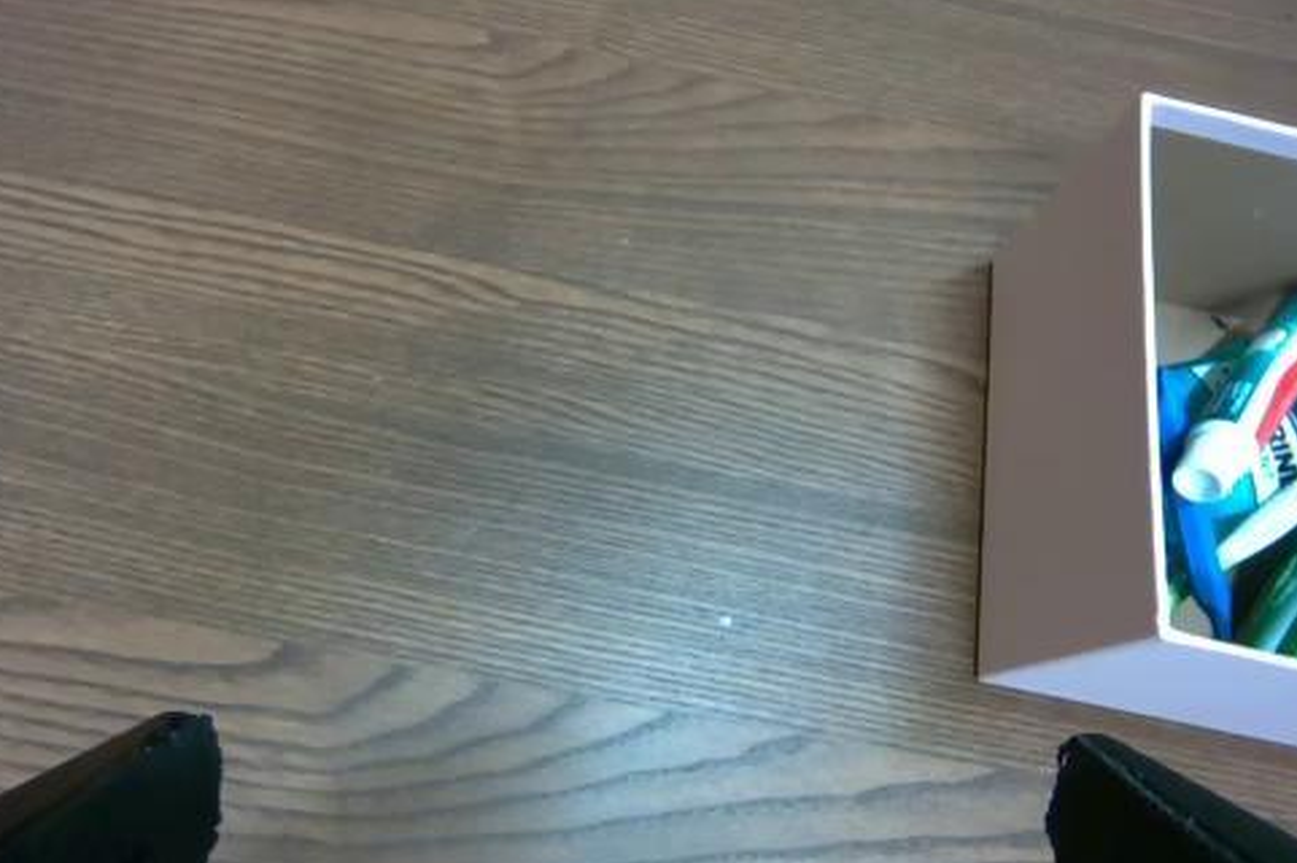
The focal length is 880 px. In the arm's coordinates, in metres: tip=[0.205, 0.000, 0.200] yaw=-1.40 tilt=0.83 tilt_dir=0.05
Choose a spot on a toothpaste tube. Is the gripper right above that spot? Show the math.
Toothpaste tube: at (1249, 411)
Spot straight below the gripper: (546, 784)
Gap right in the picture ≈ 0.226 m
Gap up in the picture ≈ 0.117 m
Picture right, in the arm's axes = (cos(yaw), sin(yaw)) = (cos(-1.40), sin(-1.40)) = (0.170, -0.985)
Picture up, in the arm's axes = (-sin(yaw), cos(yaw)) = (0.985, 0.170)
Move = gap right × picture right + gap up × picture up = 0.226 × (0.170, -0.985) + 0.117 × (0.985, 0.170) = (0.154, -0.203) m
New position = tip + move = (0.205, 0.000) + (0.154, -0.203) = (0.359, -0.203) m
Length of the move = √(0.154² + (-0.203)²) = 0.255 m
Lined up (within 0.02 m)? 0.255 ≥ 0.02, so no
